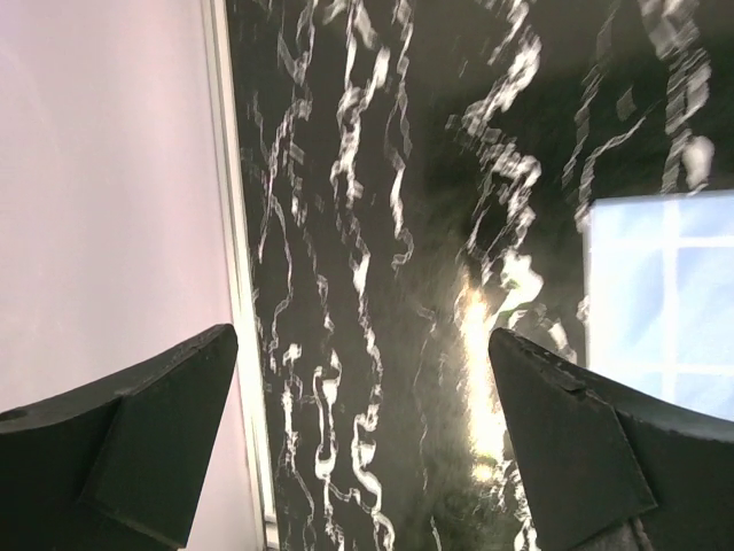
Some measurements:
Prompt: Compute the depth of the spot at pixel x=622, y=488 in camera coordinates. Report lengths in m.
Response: about 0.075 m

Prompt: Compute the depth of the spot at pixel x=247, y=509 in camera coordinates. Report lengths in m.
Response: about 0.472 m

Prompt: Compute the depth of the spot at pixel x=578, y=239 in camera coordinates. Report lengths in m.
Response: about 0.308 m

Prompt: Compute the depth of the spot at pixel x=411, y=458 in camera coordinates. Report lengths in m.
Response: about 0.376 m

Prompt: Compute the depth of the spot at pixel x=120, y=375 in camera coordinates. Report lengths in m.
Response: about 0.097 m

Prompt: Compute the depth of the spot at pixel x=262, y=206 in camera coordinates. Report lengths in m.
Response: about 0.405 m

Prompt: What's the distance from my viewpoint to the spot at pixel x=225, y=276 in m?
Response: about 0.438 m

